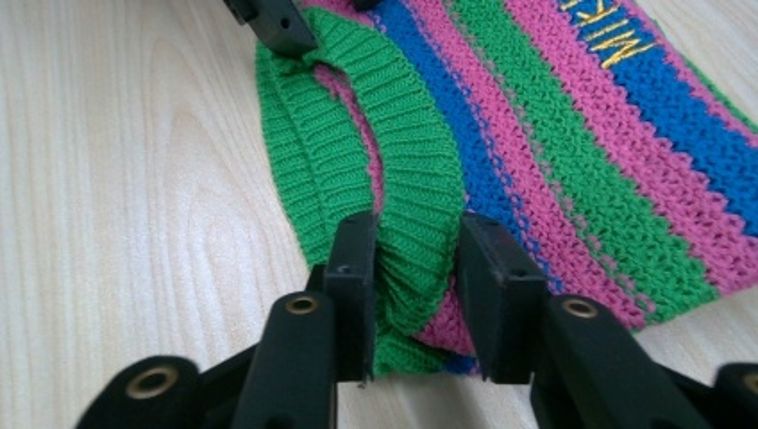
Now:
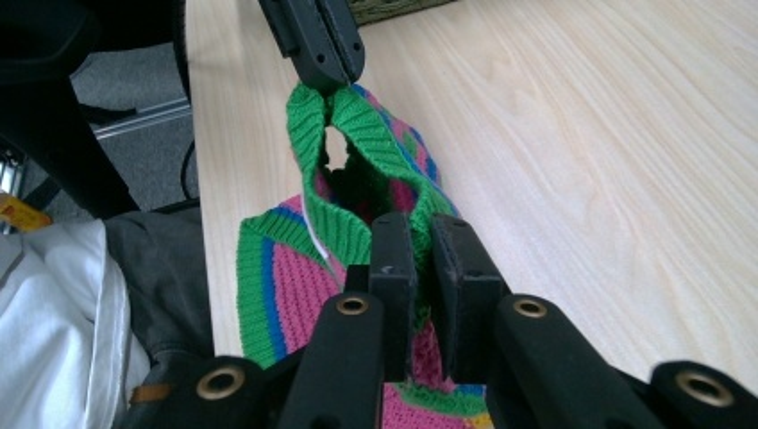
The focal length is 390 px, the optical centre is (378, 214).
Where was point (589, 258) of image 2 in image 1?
hidden
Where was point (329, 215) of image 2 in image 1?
moved
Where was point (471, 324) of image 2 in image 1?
on the gripper
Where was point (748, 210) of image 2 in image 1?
out of view
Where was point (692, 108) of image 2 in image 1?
out of view
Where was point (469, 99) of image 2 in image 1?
out of view
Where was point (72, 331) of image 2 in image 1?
out of view
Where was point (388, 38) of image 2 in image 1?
out of view
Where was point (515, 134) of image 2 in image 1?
out of view
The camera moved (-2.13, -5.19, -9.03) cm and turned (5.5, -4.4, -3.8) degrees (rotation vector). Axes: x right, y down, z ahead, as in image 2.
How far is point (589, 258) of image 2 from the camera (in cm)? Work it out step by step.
Match in image 1: hidden, so can't triangulate
Depth by eye ≈ 22.8 cm
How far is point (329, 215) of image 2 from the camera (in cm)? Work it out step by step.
Match in image 1: it moved, so can't triangulate
Depth by eye ≈ 10.9 cm
